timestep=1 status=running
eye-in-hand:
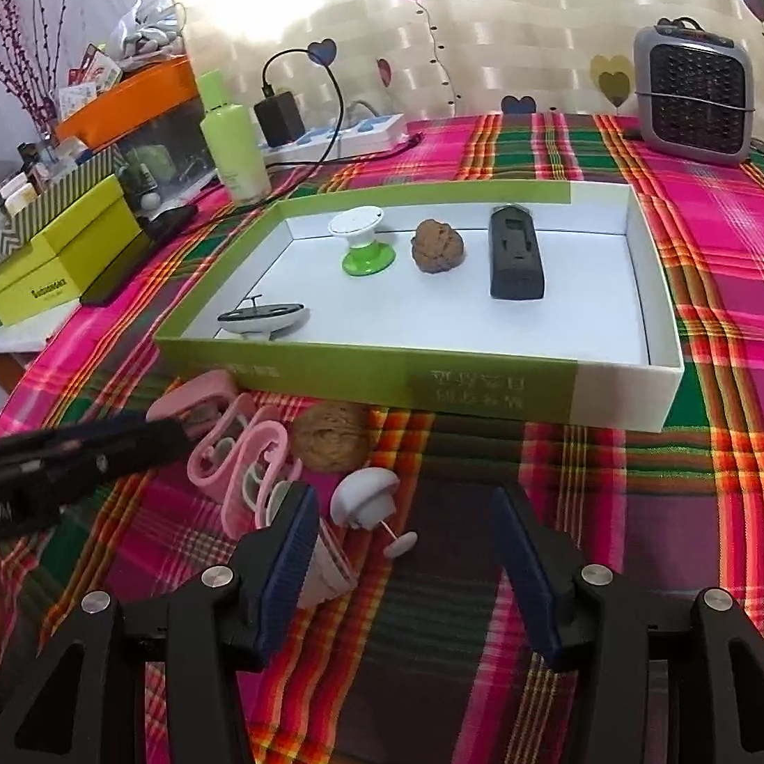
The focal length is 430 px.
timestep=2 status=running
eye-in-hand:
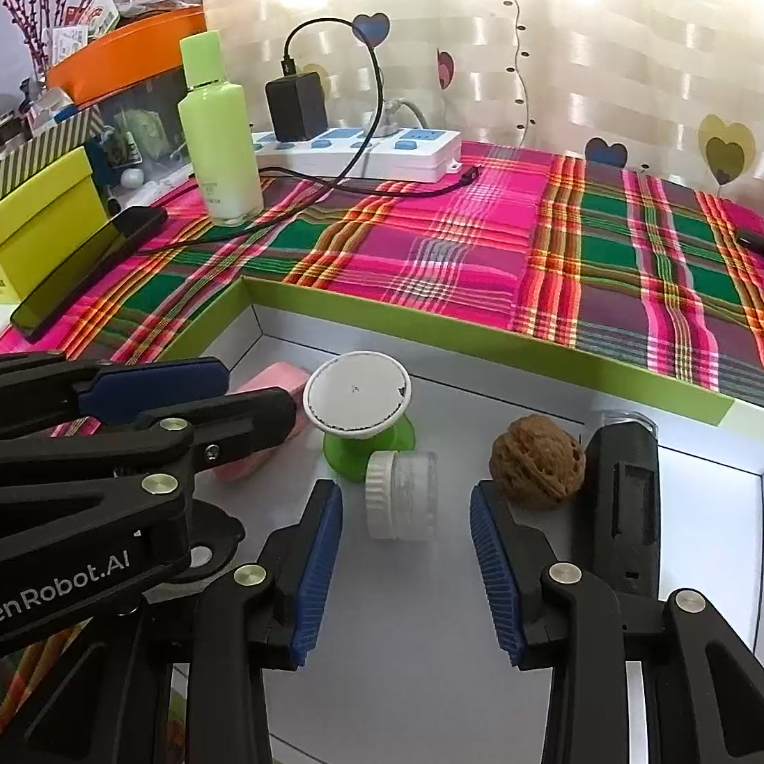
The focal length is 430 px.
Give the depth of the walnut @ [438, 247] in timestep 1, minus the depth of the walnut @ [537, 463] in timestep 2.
3.9 inches
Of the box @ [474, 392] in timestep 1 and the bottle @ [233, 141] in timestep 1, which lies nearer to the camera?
the box
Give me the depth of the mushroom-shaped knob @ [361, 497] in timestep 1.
5.1 inches
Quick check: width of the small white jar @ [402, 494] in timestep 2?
0.8 inches
